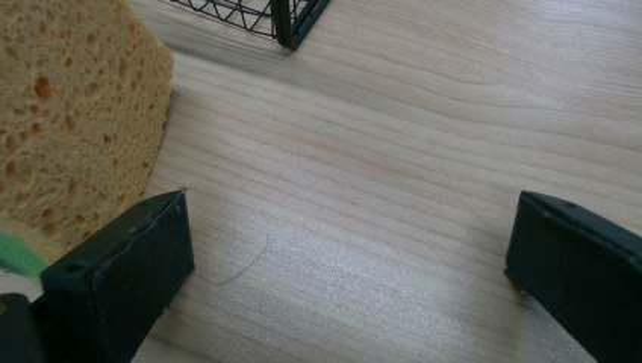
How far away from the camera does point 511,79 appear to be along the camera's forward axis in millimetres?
128

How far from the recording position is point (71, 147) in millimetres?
73

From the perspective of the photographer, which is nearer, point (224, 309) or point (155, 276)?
point (155, 276)

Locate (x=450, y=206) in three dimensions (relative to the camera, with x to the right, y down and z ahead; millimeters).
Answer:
(41, 8, 104)

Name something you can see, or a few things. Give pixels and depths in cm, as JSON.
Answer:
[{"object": "yellow sponge", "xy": [77, 123], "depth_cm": 7.4}]

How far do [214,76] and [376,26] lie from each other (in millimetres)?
72

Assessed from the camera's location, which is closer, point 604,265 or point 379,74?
point 604,265

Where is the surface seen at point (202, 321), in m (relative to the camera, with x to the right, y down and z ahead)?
(-0.032, 0.038, 0.090)

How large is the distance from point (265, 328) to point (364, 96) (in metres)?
0.086

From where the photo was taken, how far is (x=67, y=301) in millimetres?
51

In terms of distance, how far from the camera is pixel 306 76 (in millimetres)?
129

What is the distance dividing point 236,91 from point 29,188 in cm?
7.5

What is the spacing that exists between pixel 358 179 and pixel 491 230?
0.044 meters

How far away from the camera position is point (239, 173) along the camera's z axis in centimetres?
11.0

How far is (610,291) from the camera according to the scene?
0.198 feet

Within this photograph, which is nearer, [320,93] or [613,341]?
[613,341]

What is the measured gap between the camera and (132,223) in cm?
6.6

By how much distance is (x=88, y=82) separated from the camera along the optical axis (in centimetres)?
7.6
